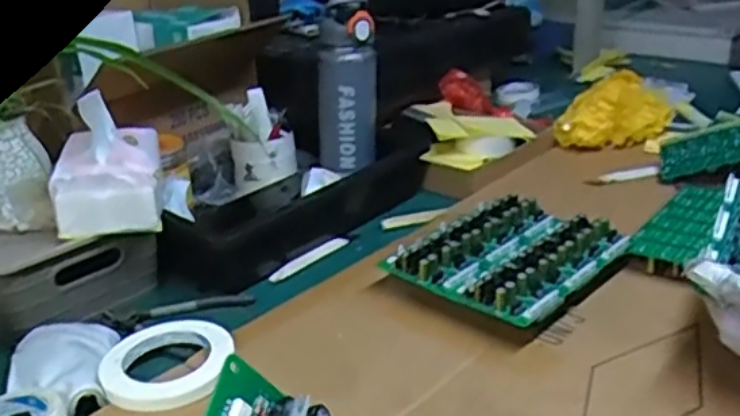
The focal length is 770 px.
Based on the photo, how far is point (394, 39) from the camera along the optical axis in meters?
1.22

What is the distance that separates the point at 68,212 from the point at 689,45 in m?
1.47

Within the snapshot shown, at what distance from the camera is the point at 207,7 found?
109.7cm

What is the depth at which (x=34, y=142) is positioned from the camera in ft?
2.63

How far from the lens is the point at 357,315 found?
28.65 inches

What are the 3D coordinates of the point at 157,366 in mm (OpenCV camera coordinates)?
(-191, 143, 688)

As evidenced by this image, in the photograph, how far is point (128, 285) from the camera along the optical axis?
2.606 ft

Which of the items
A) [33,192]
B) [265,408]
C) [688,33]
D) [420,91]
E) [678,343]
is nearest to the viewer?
[265,408]

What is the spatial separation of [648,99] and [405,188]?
43.5cm

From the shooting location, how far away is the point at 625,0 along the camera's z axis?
1.85 metres

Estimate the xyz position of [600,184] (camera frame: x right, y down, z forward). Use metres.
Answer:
(0.313, -0.032, 1.042)

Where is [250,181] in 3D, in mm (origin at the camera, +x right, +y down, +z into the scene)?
(-157, -35, 1006)

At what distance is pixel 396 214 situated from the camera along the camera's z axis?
0.95m

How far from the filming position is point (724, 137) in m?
1.00

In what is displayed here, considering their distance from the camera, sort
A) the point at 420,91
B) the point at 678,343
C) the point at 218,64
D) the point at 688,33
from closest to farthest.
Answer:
the point at 678,343, the point at 218,64, the point at 420,91, the point at 688,33

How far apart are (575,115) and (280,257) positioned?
0.52m

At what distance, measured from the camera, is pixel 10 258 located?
692 millimetres

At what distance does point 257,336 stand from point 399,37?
674 millimetres

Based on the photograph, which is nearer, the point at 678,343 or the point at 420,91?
the point at 678,343

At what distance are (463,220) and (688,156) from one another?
383mm

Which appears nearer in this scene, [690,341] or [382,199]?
[690,341]

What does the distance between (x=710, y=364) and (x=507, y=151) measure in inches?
19.30

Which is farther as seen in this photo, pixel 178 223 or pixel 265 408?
pixel 178 223
